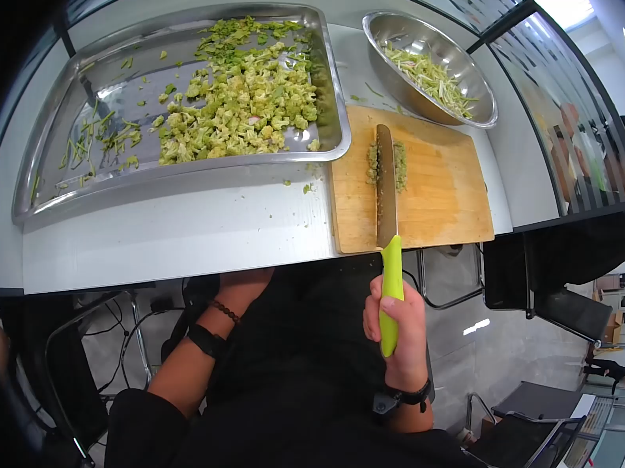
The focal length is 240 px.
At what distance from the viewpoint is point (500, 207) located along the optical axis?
17.18 inches

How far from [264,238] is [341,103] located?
201mm

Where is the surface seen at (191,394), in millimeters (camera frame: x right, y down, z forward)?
(-207, 250, 291)

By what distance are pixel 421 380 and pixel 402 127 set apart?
37.4cm

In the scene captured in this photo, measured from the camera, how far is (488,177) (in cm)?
45.4

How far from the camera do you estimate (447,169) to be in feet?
1.155

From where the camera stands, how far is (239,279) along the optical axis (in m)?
0.396

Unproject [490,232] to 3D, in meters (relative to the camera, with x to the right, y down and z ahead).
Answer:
(0.324, -0.007, 0.358)

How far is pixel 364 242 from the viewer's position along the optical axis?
0.966ft

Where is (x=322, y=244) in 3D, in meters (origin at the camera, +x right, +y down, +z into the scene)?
(0.012, 0.013, 0.298)

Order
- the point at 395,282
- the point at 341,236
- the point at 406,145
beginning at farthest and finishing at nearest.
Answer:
the point at 406,145, the point at 341,236, the point at 395,282

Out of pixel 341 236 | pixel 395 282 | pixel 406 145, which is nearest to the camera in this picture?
pixel 395 282

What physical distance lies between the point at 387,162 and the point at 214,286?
34.3 cm

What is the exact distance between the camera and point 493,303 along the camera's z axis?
0.767 metres

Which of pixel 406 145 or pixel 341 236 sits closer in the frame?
pixel 341 236

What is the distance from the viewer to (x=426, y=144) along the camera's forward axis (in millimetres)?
348

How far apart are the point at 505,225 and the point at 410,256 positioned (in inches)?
29.50

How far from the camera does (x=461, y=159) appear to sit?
36.4 cm

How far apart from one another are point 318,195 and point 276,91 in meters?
0.163

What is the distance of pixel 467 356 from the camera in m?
1.162

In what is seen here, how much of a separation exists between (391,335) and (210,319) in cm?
27.0

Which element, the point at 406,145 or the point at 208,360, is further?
the point at 406,145
